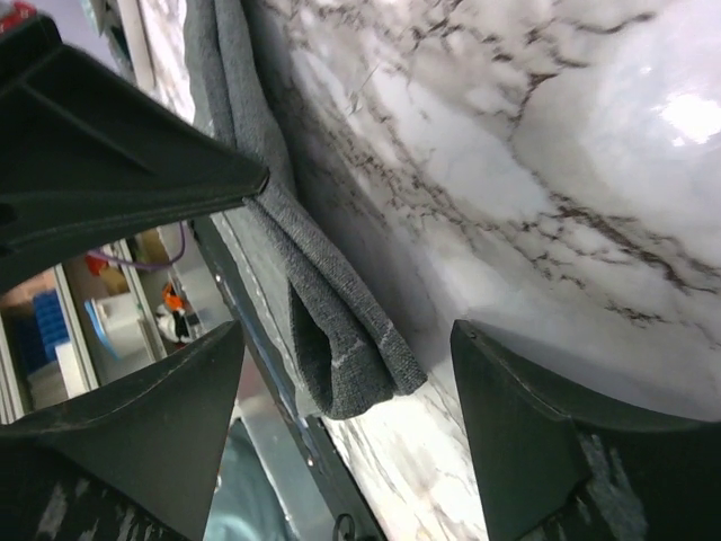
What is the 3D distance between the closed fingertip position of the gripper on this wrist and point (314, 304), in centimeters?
2.2

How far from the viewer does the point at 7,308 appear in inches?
88.11

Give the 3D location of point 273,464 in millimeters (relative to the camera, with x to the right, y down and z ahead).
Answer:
(-150, 318, 729)

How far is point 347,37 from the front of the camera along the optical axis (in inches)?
5.94

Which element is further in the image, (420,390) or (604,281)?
(420,390)

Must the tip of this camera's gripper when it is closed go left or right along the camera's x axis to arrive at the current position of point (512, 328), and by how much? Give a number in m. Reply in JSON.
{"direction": "right", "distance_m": 0.050}

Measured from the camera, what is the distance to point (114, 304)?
7.414 feet

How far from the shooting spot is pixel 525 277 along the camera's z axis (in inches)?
4.72

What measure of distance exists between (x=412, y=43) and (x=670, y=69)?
0.071 metres

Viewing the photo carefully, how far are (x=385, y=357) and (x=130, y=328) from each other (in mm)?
2379

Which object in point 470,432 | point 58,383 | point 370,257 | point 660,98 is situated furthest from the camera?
point 58,383

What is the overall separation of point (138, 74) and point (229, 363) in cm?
46.0

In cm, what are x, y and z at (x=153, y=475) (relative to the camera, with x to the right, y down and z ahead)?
(-4.2, 4.0, 8.8)

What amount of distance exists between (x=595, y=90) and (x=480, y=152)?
1.37 inches

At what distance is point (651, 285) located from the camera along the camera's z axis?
0.091 m

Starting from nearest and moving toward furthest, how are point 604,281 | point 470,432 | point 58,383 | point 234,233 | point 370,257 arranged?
1. point 604,281
2. point 470,432
3. point 370,257
4. point 234,233
5. point 58,383

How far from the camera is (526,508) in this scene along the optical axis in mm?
84

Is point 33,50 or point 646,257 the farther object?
point 33,50

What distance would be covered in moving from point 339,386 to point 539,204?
9.6 centimetres

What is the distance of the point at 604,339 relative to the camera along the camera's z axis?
105 millimetres

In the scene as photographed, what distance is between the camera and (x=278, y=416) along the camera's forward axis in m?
0.521

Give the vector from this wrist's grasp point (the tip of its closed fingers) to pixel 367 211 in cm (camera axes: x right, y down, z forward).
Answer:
(0.8, -4.5, 3.1)

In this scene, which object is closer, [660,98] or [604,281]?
[660,98]

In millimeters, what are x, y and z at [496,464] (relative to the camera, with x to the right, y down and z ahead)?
(31, 45, 103)

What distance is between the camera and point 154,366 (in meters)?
0.103

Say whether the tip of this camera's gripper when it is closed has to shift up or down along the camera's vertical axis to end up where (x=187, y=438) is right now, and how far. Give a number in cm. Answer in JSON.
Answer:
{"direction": "down", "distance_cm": 1.9}
